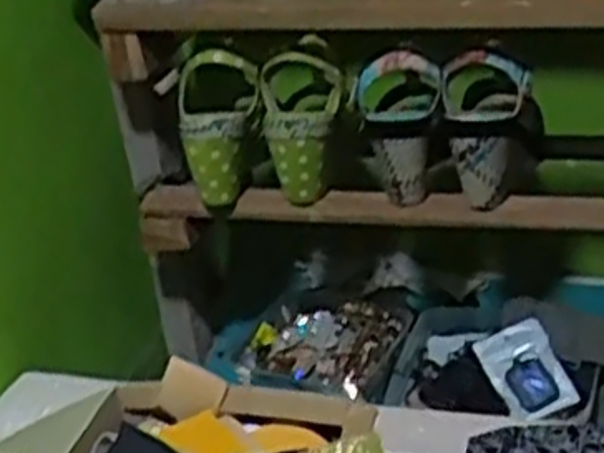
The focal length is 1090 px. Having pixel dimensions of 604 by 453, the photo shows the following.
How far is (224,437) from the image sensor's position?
755 mm

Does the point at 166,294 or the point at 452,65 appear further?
the point at 166,294

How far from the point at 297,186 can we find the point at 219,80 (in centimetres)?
15.4

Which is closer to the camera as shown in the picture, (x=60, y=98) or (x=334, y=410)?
(x=334, y=410)

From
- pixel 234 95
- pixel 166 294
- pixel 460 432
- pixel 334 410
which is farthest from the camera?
pixel 166 294

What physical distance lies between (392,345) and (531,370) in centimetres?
15.3

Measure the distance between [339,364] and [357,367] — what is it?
0.020m

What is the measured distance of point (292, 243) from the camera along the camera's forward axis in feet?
4.461

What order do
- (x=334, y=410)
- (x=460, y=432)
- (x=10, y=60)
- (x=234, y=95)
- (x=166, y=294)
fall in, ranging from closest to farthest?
(x=334, y=410) → (x=460, y=432) → (x=10, y=60) → (x=234, y=95) → (x=166, y=294)

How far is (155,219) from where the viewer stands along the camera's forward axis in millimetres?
1047

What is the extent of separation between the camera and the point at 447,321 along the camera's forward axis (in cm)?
112.7

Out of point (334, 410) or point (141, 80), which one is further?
point (141, 80)

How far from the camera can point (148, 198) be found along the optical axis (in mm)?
1062

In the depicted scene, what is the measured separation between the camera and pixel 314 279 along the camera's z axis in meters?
1.363

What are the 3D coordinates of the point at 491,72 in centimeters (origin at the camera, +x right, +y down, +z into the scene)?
(16.3, -13.3, 92.7)

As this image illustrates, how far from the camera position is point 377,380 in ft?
3.489

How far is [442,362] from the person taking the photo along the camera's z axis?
110.9 cm

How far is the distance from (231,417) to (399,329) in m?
0.384

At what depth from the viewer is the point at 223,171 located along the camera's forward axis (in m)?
0.979

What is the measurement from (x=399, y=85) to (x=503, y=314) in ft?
0.841

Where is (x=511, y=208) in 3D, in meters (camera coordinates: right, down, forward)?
(0.176, -0.015, 0.907)

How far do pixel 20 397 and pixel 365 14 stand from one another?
45.2 cm

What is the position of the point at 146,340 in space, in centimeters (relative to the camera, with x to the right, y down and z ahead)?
(-15.9, 11.8, 113.4)
